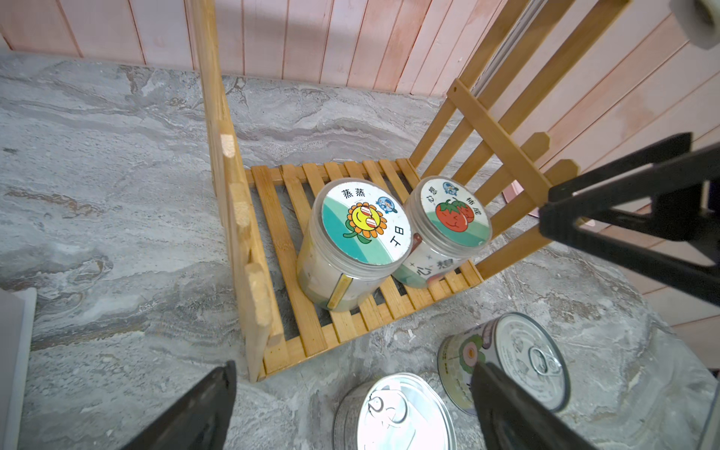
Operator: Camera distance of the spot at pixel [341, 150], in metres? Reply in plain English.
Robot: The estimated depth of the spot at pixel [341, 150] from the camera is 0.398 metres.
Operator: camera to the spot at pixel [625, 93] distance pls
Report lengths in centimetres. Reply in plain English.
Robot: The spot at pixel [625, 93] sits 49.0 centimetres from the camera.
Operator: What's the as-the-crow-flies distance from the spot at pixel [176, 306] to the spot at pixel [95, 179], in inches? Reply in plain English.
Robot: The 3D distance between the spot at pixel [176, 306] and the spot at pixel [95, 179] comes to 6.1 inches.
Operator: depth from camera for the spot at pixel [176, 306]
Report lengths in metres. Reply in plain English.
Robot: The z-distance from the camera to the spot at pixel [176, 306] is 0.217 metres.
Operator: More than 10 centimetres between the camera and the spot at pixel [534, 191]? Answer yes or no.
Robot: yes
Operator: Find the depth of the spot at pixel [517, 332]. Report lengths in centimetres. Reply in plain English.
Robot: The depth of the spot at pixel [517, 332] is 22.3 centimetres.
